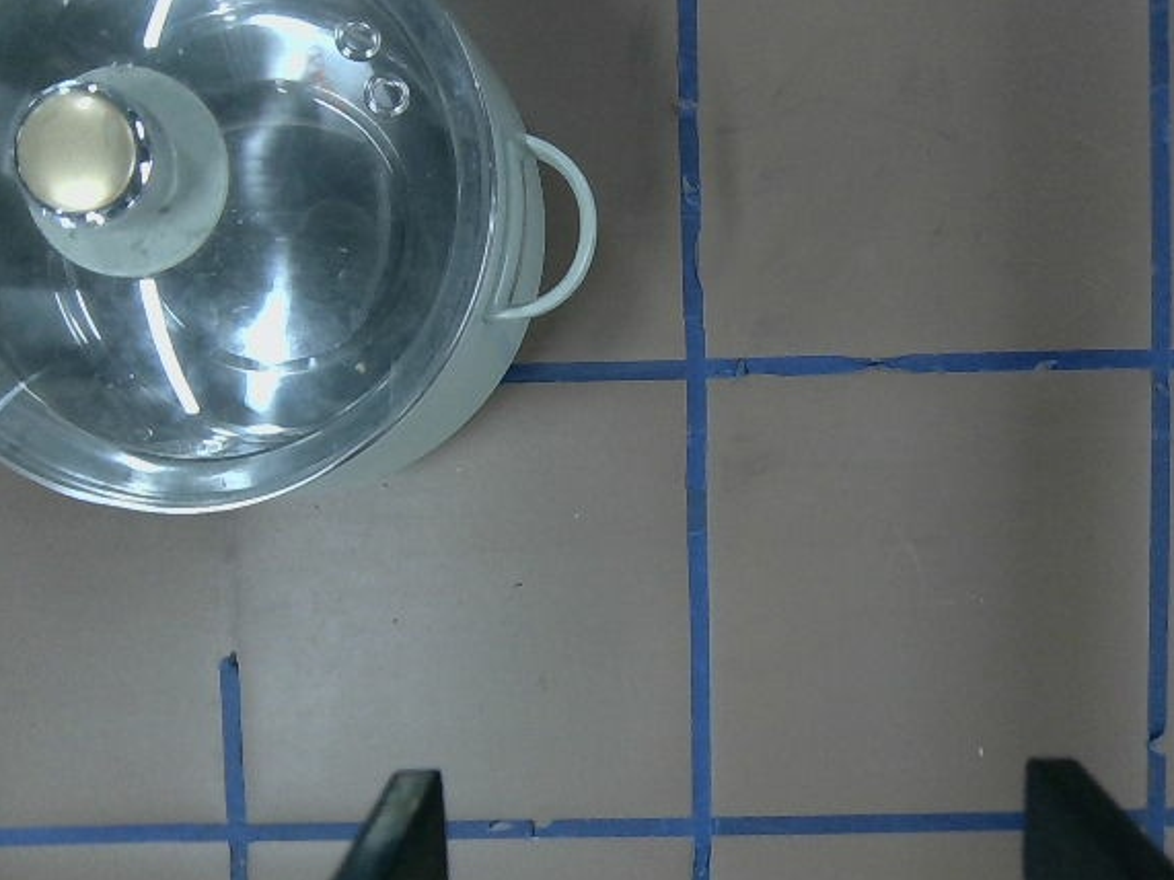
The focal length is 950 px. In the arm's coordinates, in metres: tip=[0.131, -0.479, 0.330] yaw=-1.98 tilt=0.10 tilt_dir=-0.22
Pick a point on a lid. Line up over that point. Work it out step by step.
Lid: pixel (245, 151)
Spot straight below the gripper: (697, 558)
Error right in the image ≈ -0.185 m
Error up in the image ≈ 0.183 m
Image right, in the arm's axes = (cos(yaw), sin(yaw)) = (cos(-1.98), sin(-1.98)) = (-0.398, -0.917)
Image up, in the arm's axes = (-sin(yaw), cos(yaw)) = (0.917, -0.398)
Move = error right × image right + error up × image up = -0.185 × (-0.398, -0.917) + 0.183 × (0.917, -0.398) = (0.241, 0.097) m
Target = tip + move = (0.131, -0.479) + (0.241, 0.097) = (0.372, -0.382) m
Length of the move = √(0.241² + 0.097²) = 0.260 m
Lined up already (within 0.02 m)? 0.260 ≥ 0.02, so no
